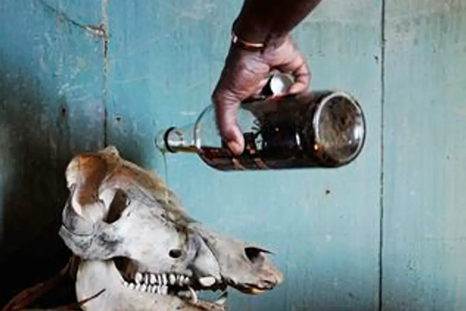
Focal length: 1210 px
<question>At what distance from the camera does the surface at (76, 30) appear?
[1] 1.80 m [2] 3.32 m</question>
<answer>[1]</answer>
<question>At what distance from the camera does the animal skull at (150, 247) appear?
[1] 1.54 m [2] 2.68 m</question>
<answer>[1]</answer>
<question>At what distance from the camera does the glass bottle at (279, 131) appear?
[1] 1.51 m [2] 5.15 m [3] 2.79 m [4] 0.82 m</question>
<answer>[1]</answer>
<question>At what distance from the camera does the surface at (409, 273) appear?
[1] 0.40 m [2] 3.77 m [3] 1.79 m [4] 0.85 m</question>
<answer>[3]</answer>
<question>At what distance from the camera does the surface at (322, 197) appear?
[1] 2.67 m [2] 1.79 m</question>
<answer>[2]</answer>
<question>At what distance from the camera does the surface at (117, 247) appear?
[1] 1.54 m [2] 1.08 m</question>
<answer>[1]</answer>
